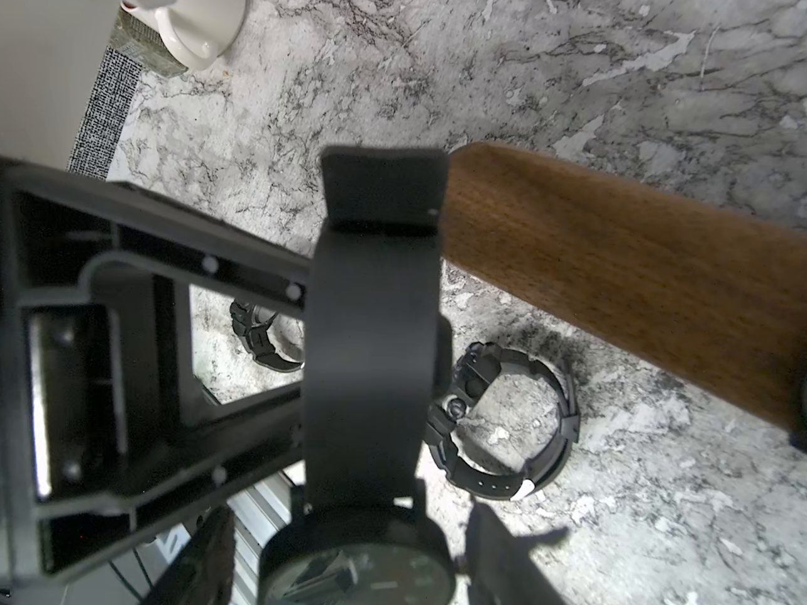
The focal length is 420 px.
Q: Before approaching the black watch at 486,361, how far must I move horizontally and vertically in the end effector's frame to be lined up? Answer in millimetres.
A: 63 mm right, 30 mm down
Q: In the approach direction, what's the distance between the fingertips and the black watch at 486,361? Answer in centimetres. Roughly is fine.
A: Roughly 10 cm
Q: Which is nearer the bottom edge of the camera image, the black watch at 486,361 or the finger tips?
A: The finger tips
